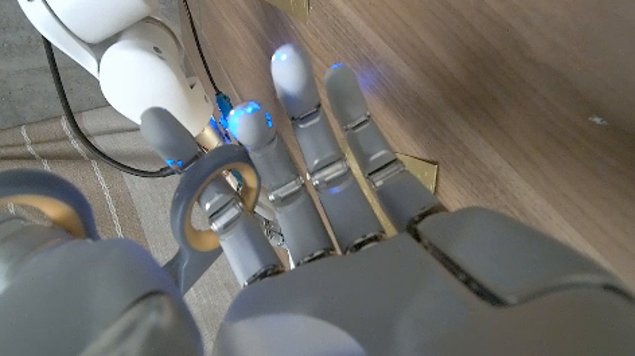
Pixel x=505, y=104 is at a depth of 19.2 cm.
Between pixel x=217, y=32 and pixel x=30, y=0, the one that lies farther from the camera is pixel x=217, y=32.
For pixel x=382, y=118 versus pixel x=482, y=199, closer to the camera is pixel x=482, y=199.
